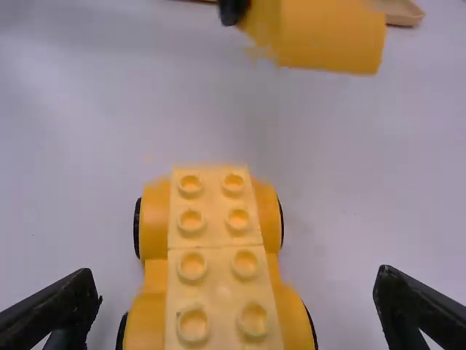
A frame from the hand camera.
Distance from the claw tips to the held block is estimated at 7.8 cm.
